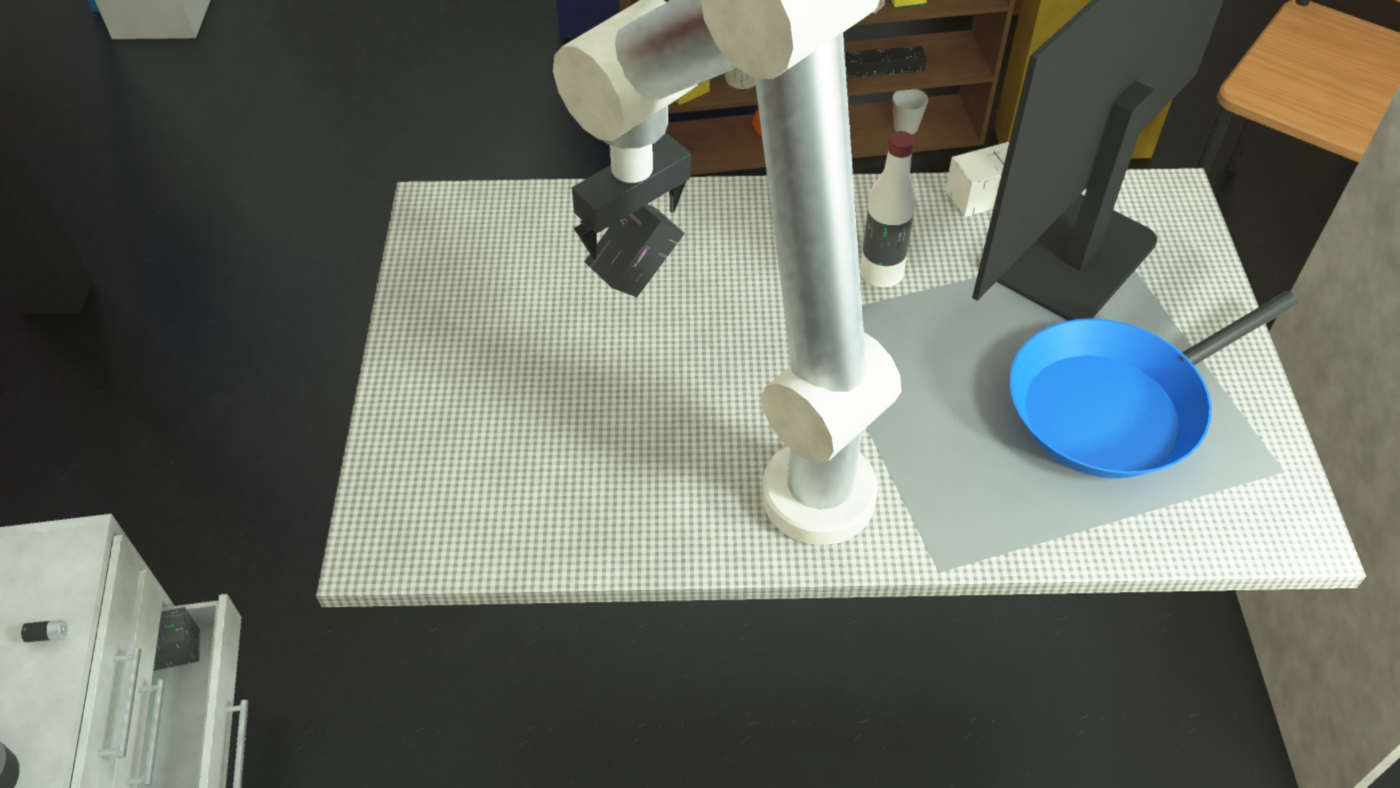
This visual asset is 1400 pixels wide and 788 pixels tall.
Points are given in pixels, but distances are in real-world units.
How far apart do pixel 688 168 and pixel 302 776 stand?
1.31 meters

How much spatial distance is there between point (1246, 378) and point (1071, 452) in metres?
0.27

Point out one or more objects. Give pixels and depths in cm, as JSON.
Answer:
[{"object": "monitor", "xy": [1087, 148], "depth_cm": 151.0}, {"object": "box", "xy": [634, 249], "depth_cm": 141.2}]

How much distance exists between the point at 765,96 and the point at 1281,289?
210.9cm

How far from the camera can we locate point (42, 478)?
2.47 meters

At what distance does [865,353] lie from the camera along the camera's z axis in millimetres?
1294

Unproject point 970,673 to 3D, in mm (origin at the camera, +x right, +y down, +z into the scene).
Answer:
(475, 491, 2197)

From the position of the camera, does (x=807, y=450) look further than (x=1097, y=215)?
No

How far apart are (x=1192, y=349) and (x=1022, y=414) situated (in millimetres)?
244

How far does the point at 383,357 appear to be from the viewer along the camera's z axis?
161.9cm

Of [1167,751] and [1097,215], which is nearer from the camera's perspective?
[1097,215]

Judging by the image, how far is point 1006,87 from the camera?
298.0 centimetres

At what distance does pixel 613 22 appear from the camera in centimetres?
120.5

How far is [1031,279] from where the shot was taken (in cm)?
168.3

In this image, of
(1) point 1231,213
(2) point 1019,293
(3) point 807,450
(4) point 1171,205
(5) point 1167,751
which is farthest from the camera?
(1) point 1231,213

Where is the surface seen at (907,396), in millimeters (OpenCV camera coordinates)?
(261, 3, 1572)

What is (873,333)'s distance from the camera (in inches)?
64.49

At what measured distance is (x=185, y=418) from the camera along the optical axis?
2.56m
